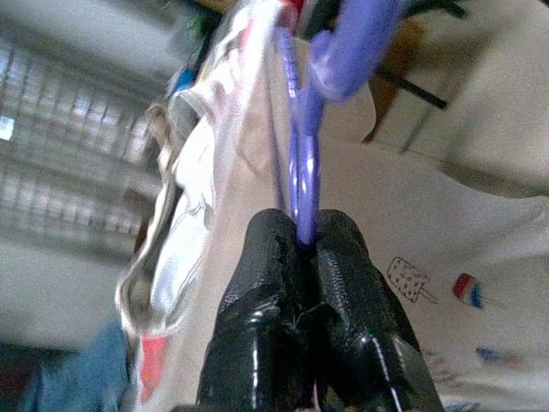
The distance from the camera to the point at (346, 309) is 6.1cm.
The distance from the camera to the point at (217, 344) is 6.0cm.
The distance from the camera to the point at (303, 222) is 7.7cm.
